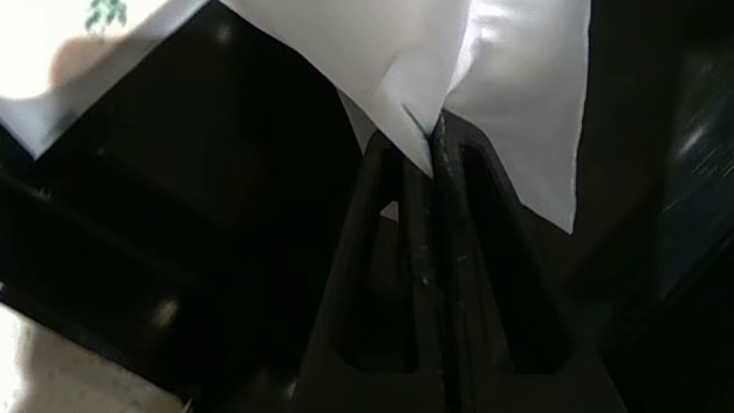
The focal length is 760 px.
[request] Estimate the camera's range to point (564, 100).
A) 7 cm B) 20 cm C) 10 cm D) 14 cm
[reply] D
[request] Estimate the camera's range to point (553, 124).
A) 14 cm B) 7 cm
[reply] A
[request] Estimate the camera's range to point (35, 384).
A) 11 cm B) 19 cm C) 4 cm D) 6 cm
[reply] B
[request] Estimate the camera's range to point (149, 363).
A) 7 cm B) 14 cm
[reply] B
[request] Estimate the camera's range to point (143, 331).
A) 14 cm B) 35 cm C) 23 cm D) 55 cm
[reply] A
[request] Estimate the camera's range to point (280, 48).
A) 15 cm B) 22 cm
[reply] A
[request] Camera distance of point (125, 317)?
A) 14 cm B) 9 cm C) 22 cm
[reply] A
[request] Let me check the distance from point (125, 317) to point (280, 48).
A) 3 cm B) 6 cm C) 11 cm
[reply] B
